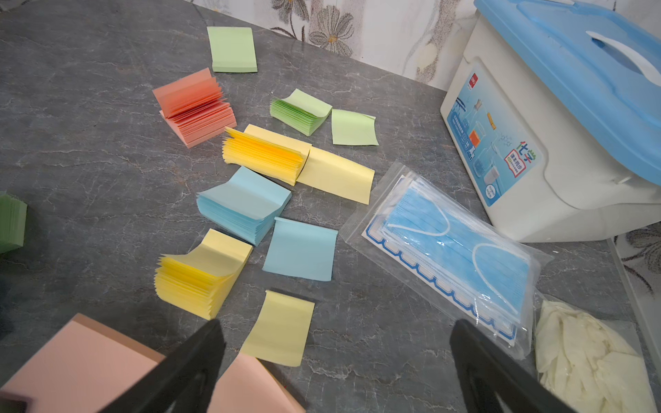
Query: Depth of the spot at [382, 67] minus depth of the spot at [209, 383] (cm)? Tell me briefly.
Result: Roughly 43 centimetres farther from the camera.
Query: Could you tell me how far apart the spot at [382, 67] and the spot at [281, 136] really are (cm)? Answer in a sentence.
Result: That's roughly 30 centimetres.
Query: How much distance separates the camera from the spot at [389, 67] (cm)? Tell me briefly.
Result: 52 centimetres.
